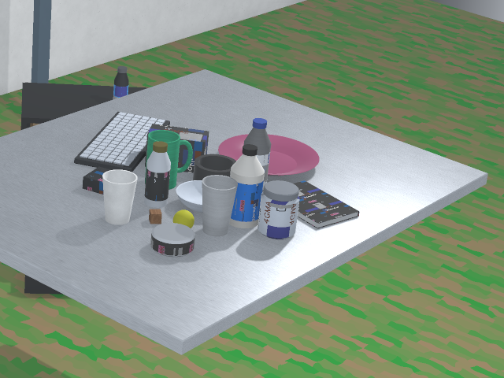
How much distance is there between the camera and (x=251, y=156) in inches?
108.73

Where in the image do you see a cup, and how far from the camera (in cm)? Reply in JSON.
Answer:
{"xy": [217, 203], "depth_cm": 272.0}

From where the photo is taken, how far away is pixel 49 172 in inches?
116.32

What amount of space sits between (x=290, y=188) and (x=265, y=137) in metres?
0.183

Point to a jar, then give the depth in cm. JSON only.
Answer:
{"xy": [279, 209], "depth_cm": 274.1}

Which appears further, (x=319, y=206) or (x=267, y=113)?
(x=267, y=113)

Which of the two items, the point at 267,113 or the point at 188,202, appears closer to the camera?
the point at 188,202

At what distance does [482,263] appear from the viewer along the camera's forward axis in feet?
15.781

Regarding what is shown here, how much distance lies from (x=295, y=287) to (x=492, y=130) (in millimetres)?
3499

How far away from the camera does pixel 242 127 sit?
3.292m

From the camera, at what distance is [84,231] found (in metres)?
2.721

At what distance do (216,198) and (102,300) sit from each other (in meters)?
0.354

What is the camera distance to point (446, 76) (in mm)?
6553

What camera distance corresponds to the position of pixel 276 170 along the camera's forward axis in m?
3.074

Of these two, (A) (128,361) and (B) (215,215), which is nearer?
(B) (215,215)

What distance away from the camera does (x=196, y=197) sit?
290.3 cm

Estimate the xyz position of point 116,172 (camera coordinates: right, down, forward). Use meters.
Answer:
(-0.271, -0.032, 2.774)

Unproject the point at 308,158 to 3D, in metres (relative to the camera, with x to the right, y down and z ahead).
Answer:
(0.127, -0.069, 3.127)

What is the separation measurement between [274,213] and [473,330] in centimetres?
180.4
